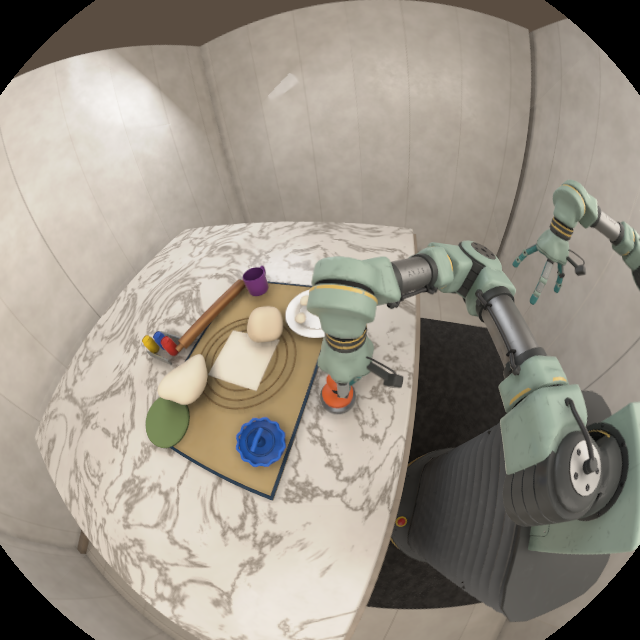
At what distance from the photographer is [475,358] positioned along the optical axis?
135.5 cm

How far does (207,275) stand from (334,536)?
1116mm

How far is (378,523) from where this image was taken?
0.366 metres

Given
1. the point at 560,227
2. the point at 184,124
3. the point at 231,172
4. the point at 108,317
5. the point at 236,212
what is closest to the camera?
the point at 560,227

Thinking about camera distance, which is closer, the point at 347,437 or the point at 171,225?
the point at 347,437

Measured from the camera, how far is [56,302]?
741 mm

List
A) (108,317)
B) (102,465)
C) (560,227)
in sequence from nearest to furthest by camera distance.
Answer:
(560,227) < (102,465) < (108,317)

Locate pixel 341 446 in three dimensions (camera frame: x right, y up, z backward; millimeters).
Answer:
(51, -299, -501)

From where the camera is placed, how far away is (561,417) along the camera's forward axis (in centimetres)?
12.9

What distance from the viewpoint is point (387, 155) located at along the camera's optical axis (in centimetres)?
158.6

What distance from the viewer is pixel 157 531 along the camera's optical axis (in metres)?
0.338

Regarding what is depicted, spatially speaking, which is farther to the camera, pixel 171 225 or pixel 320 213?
pixel 320 213

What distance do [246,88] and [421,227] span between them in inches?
83.85

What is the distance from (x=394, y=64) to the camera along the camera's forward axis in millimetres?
938

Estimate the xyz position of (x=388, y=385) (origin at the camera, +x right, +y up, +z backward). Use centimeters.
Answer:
(9.7, -9.3, -31.6)

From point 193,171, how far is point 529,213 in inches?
113.79

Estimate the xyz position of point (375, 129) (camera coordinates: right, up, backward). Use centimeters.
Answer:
(45.0, 154.4, -143.6)

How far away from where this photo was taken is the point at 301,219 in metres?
2.328

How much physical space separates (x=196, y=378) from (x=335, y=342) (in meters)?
0.463

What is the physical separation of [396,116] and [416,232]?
112.4 cm

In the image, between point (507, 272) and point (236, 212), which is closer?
point (507, 272)

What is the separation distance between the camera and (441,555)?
32.1 cm

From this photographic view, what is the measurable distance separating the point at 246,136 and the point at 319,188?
914mm
